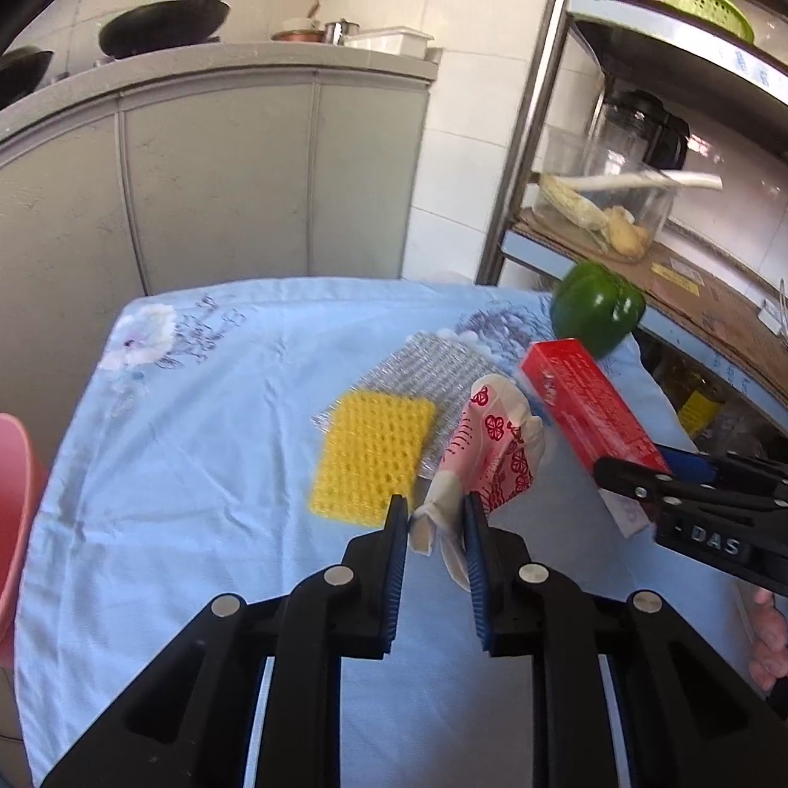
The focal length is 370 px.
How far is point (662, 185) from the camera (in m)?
0.397
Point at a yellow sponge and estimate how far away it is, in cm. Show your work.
Location: (370, 461)
Edge pixels: (323, 444), (418, 469)
Apparent span = √((418 − 323)² + (469 − 444)²) = 98 px
True span ≈ 5.5 cm
Depth = focal length × true span / apparent span = 370 × 5.5 / 98 = 20.8 cm
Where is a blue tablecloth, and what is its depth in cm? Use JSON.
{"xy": [197, 485], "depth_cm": 18.5}
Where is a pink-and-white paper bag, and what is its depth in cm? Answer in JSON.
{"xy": [494, 437], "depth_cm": 15.3}
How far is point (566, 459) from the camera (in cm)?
25.1
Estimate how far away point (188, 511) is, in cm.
17.3
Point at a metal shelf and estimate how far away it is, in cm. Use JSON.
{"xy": [713, 303], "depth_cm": 45.1}
